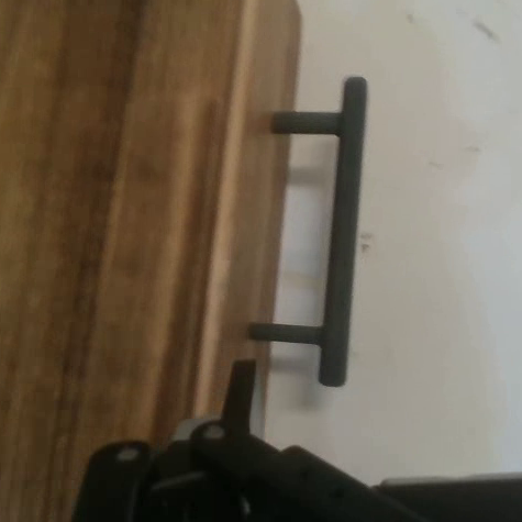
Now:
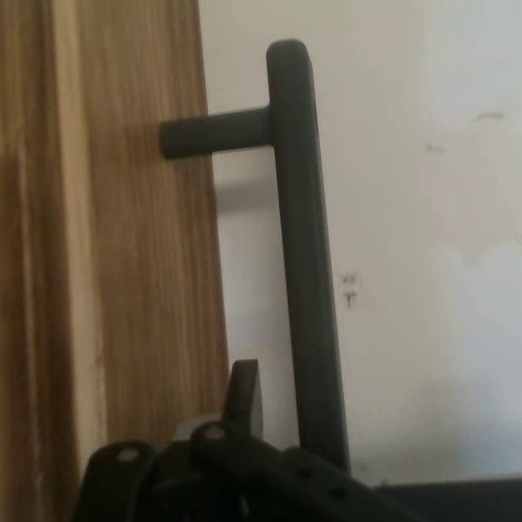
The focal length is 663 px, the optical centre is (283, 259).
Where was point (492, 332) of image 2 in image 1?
[454, 282]
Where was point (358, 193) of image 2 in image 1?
[382, 185]
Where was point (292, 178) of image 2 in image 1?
[348, 154]
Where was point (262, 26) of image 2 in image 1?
[337, 74]
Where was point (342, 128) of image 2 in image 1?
[378, 143]
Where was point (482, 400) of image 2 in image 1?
[441, 324]
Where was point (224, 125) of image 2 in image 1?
[311, 121]
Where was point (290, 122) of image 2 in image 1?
[352, 123]
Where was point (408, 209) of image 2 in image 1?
[412, 199]
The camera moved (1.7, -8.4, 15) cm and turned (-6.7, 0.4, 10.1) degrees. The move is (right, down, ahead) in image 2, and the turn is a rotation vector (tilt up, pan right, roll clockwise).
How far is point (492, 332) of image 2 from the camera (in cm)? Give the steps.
In image 1: (454, 282)
Lens distortion: small
Without the rotation = (454, 282) rotated by (6.7, -0.4, -10.1) degrees = (445, 175)
Shift in y = 175 - 332 = -157 px
Pixels from centre = 175 - 259 = -84 px
Depth = (focal length × move down - pixels from centre × move ahead) / shift = (663 × (-8.4) - (-84) × 15) / (-157) = (-5569.2 - (-1260)) / (-157) = -4309.2 / (-157) = 27.4 cm
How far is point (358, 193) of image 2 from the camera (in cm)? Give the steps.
In image 1: (382, 185)
Lens distortion: small
Without the rotation = (382, 185) rotated by (6.7, -0.4, -10.1) degrees = (358, 89)
Shift in y = 89 - 193 = -104 px
Pixels from centre = 89 - 259 = -170 px
Depth = (focal length × move down - pixels from centre × move ahead) / shift = (663 × (-8.4) - (-170) × 15) / (-104) = (-5569.2 - (-2550)) / (-104) = -3019.2 / (-104) = 29.0 cm
